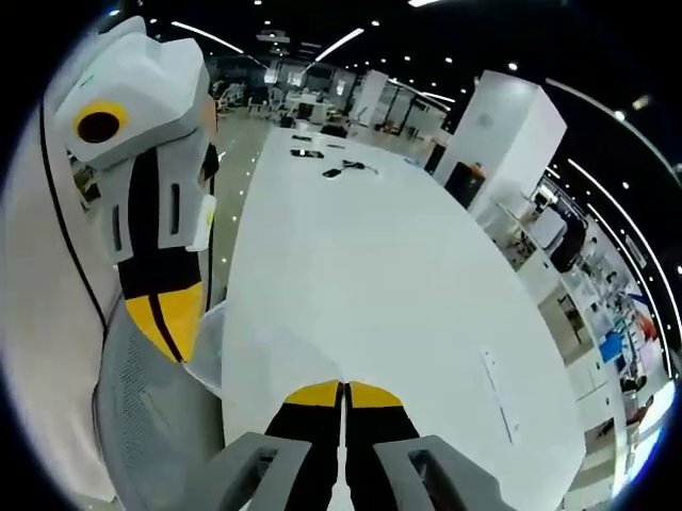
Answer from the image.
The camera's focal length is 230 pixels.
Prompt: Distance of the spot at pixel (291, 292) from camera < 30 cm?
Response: Nope.

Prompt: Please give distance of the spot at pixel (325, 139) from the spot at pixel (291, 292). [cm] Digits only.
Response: 131.0

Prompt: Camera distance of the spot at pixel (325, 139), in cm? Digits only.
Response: 134.3

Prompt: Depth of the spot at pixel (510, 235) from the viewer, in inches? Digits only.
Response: 108.1

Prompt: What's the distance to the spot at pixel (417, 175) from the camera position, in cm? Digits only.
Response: 136.9

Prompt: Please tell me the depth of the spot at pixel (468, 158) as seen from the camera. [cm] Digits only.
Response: 247.8

